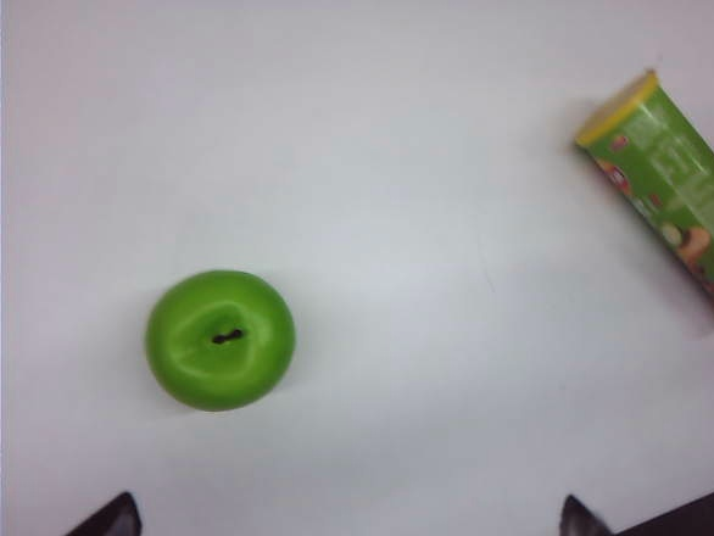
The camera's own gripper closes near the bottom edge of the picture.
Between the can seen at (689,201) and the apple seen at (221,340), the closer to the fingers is the apple.
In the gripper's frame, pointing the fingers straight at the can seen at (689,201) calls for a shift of 21.7 cm right and 5.9 cm down.
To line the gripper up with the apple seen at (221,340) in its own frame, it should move 8.8 cm left and 8.5 cm down.
